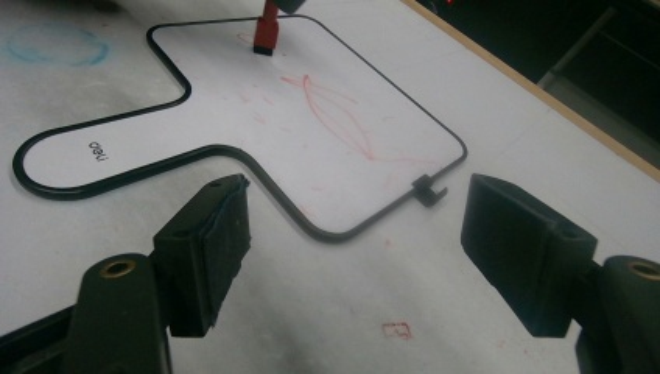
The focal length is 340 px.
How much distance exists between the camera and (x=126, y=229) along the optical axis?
143 mm

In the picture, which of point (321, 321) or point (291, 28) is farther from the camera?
point (291, 28)

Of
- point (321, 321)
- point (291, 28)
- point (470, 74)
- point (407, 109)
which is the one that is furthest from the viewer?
point (470, 74)

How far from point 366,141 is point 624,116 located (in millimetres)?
1570

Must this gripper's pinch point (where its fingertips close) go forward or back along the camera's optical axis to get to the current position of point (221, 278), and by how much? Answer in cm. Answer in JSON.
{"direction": "back", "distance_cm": 3.3}

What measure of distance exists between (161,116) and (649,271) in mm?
203

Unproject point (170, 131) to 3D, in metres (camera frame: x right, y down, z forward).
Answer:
(-0.085, -0.029, 0.180)

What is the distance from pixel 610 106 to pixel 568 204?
56.65 inches

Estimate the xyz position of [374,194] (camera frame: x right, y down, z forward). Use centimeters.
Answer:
(2.6, 0.4, 19.7)

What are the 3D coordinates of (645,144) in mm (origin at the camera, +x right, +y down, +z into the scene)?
(1209, -163, 1287)

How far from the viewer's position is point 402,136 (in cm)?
24.4

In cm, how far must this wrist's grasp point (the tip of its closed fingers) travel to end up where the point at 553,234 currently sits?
5.7

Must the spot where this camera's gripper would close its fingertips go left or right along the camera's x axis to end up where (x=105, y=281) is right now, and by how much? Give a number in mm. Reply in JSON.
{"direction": "left", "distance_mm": 50}

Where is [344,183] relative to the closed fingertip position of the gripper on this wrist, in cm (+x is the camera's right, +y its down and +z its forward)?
(0.0, -0.9, 8.4)

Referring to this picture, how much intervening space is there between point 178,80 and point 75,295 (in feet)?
0.46

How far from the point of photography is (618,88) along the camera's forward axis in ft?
4.20

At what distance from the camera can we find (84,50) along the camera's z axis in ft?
0.67

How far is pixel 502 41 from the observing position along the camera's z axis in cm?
156.0

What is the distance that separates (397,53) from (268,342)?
301 millimetres

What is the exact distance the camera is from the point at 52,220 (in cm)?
13.6

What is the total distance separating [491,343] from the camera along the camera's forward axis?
163 millimetres

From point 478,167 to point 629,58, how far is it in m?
1.45

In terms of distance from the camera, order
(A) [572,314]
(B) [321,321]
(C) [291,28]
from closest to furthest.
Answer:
(A) [572,314], (B) [321,321], (C) [291,28]

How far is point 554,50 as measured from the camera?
4.554 ft

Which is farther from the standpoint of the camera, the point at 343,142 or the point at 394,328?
the point at 343,142

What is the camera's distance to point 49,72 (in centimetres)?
18.6

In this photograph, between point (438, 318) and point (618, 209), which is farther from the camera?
point (618, 209)
